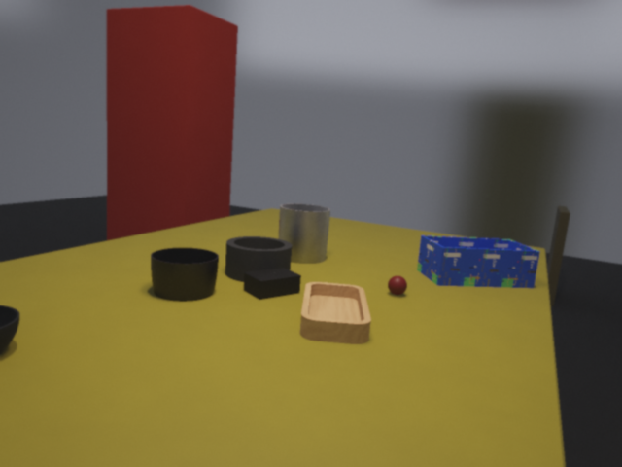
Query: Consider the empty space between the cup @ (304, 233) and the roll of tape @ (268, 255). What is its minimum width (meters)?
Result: 0.048
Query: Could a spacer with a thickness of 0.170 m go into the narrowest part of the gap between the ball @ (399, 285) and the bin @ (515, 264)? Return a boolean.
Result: false
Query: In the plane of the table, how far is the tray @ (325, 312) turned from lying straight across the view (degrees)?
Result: 88
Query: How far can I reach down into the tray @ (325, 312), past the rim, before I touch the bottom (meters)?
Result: 0.016
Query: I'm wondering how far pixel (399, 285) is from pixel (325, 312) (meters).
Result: 0.147
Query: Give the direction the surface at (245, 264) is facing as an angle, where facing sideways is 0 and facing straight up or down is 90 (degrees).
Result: 0
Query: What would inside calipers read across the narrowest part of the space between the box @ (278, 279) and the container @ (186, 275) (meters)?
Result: 0.035
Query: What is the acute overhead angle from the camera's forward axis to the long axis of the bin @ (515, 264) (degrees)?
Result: 80
